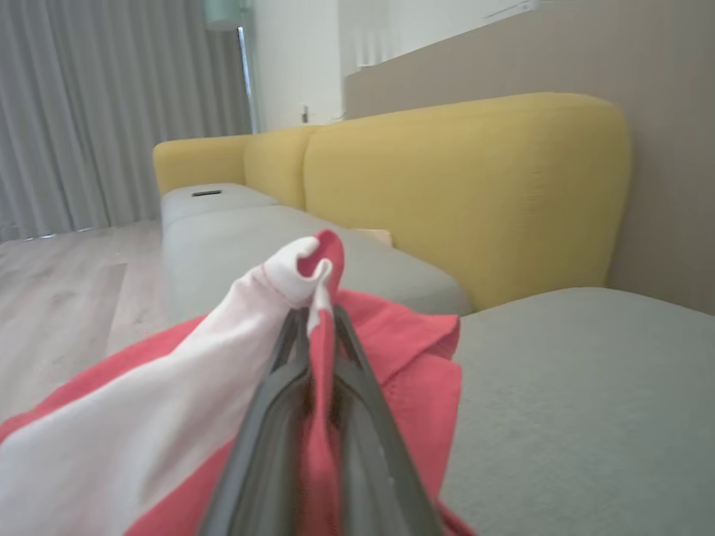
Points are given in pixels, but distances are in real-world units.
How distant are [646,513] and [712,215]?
0.695 metres

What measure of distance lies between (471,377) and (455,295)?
0.390 metres

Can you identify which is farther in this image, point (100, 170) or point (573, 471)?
point (100, 170)

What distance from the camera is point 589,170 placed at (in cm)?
70.9

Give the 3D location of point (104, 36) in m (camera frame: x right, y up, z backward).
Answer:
(-2.000, 1.859, -2.684)

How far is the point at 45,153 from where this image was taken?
8.727 ft

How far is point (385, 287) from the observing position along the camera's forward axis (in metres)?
0.691

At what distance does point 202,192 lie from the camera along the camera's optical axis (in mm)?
1880

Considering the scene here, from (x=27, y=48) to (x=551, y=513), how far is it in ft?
12.712

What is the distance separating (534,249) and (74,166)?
3.487 metres

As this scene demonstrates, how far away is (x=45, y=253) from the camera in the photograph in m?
2.272

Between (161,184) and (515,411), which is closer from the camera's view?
(515,411)

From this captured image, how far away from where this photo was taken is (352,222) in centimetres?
125.9

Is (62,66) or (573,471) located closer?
(573,471)

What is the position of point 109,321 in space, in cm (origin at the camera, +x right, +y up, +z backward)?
(-97.0, -20.7, -130.7)

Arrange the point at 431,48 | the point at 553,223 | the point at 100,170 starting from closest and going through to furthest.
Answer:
the point at 553,223, the point at 431,48, the point at 100,170

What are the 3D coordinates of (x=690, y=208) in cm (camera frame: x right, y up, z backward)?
(62.2, 11.1, -73.4)

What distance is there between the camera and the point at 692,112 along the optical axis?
0.707 metres

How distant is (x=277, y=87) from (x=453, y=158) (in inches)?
87.83

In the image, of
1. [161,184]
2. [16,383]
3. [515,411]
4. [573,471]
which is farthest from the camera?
[161,184]

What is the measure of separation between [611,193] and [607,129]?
12.2cm

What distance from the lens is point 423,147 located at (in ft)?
2.942

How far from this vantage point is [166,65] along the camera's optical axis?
2954 mm
